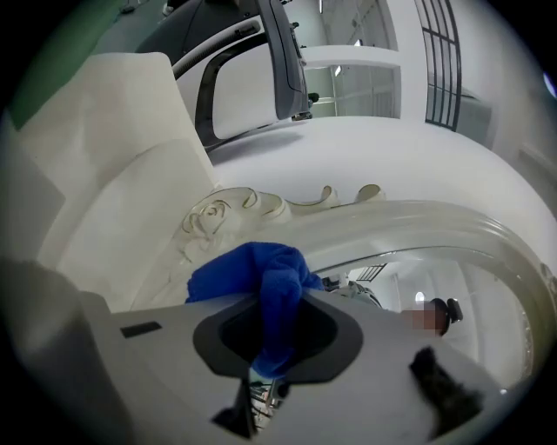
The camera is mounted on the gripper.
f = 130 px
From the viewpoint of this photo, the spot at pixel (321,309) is 2.7 inches away.
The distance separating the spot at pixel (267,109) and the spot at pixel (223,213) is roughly 17.3 inches.
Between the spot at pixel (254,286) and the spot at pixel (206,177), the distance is 10.8 inches.
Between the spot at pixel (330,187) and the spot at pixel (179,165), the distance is 10.9 inches.
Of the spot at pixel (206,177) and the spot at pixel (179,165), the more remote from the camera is the spot at pixel (206,177).
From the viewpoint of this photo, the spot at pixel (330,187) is 6.2 inches away.
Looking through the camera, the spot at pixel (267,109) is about 14.8 inches away.
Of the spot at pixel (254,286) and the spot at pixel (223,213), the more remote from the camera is the spot at pixel (223,213).
